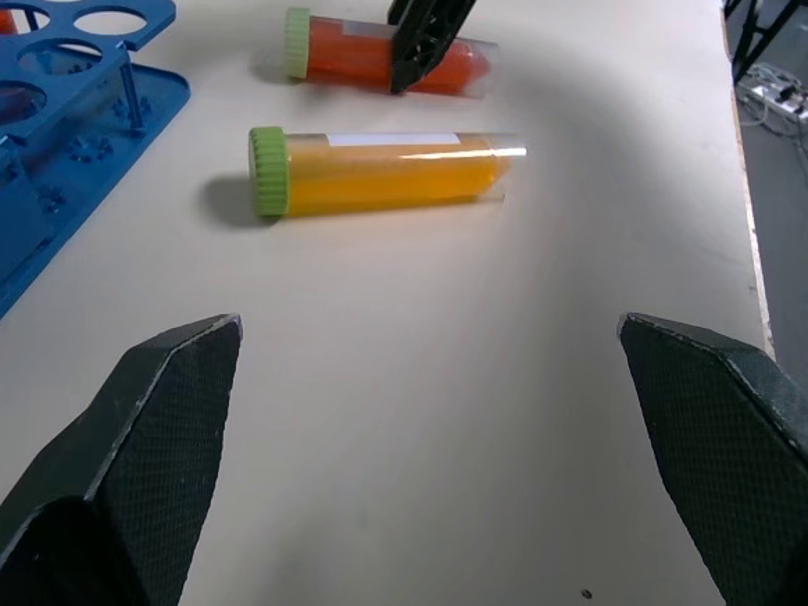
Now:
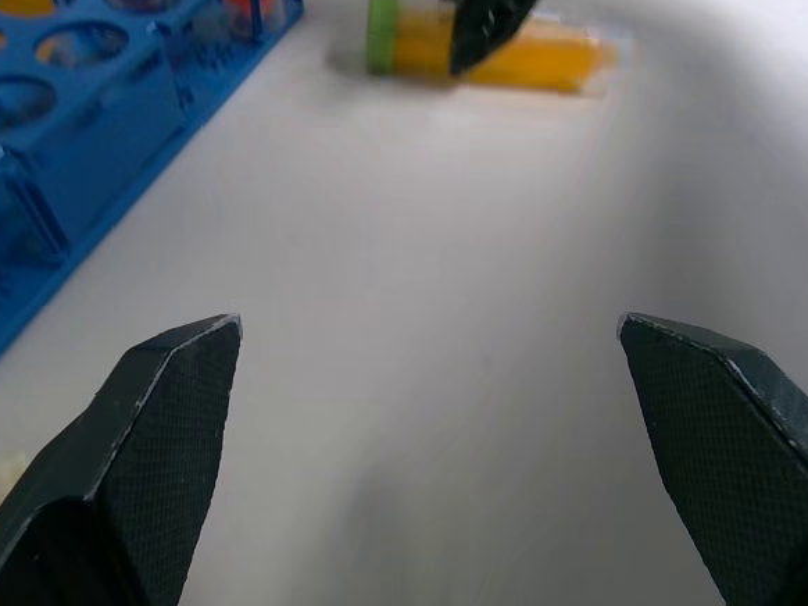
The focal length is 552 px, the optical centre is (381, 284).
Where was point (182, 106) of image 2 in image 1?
[50, 212]
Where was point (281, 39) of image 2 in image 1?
[166, 129]
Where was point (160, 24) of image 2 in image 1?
[13, 136]
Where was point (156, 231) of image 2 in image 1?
[12, 360]
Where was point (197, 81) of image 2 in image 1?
[69, 181]
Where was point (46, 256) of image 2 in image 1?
out of view
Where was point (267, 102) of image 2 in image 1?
[147, 201]
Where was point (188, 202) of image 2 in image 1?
[52, 322]
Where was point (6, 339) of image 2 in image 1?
out of view
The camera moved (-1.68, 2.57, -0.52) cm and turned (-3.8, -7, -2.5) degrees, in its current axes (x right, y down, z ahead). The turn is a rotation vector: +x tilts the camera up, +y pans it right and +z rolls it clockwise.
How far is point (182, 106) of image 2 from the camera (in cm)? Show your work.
Match in image 1: (50, 212)
Lens distortion: small
Corrected for the turn = (50, 212) rotated by (3.8, 7, 2.5) degrees = (137, 168)
Disparity in y = 168 - 106 = 62 px
Pixels from centre = 168 - 284 = -116 px
Depth = (focal length · move down - pixels from centre · move ahead) / disparity = (552 · 2.57 - (-116) · (-0.52)) / 62 = (1418.64 - 60.32) / 62 = 1358.32 / 62 = 21.9 cm
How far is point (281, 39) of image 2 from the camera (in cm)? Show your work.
Match in image 1: (166, 129)
Lens distortion: small
Corrected for the turn = (166, 129) rotated by (3.8, 7, 2.5) degrees = (244, 88)
Disparity in y = 88 - 39 = 49 px
Pixels from centre = 88 - 284 = -196 px
Depth = (focal length · move down - pixels from centre · move ahead) / disparity = (552 · 2.57 - (-196) · (-0.52)) / 49 = (1418.64 - 101.92) / 49 = 1316.72 / 49 = 26.9 cm
